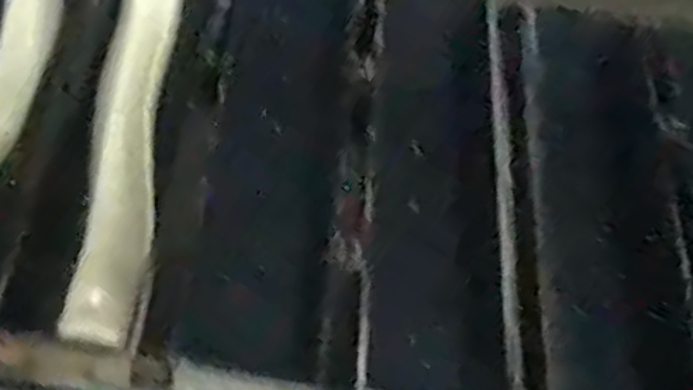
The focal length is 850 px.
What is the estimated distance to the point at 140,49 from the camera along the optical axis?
0.66m

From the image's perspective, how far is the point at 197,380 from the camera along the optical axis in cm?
51.3

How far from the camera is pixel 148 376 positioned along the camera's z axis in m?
0.51

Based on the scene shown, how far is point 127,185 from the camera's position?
0.58m

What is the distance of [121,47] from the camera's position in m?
0.66
